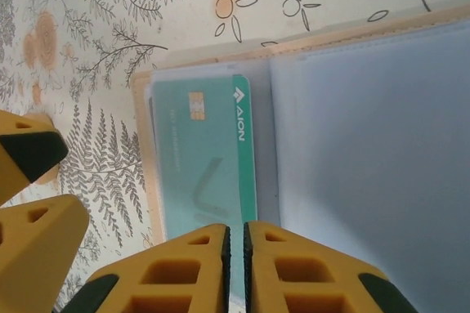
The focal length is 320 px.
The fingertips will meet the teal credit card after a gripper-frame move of 1.3 cm left, 1.6 cm up and 4.3 cm forward.
